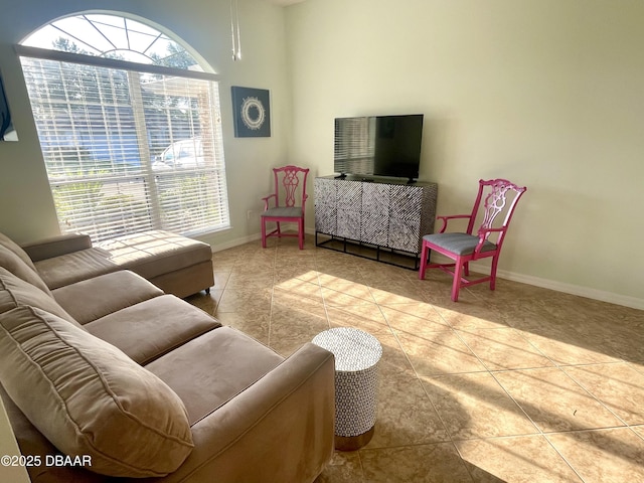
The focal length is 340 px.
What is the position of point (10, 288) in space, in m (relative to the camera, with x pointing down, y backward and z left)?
(0.16, -1.16, 1.04)

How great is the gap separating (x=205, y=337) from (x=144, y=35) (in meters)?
3.25

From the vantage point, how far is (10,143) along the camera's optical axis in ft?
8.70

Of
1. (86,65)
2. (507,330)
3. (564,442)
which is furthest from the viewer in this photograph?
(86,65)

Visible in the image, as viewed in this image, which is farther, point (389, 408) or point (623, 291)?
point (623, 291)

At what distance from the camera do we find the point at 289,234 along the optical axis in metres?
4.55

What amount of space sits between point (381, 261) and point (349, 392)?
258cm

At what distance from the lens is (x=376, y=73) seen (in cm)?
388

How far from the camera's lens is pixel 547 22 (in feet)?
9.22

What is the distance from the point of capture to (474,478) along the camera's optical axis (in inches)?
57.0

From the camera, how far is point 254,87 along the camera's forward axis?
4312mm

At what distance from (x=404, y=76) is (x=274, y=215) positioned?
2.12 m

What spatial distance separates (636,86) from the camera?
8.39 ft

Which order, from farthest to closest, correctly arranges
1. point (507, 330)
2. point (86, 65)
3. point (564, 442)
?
point (86, 65)
point (507, 330)
point (564, 442)

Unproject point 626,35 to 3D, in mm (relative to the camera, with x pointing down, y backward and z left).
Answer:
(-1513, -2535, -2239)

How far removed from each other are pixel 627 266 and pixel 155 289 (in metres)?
3.60

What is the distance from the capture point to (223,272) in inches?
143

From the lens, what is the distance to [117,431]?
0.70 metres

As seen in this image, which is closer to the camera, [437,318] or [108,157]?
[437,318]

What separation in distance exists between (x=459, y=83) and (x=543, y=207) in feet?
4.67

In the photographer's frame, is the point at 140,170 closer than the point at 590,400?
No

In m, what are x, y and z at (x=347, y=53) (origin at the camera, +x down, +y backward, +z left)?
(-2.21, -4.06, -0.30)

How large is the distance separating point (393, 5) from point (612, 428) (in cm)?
393
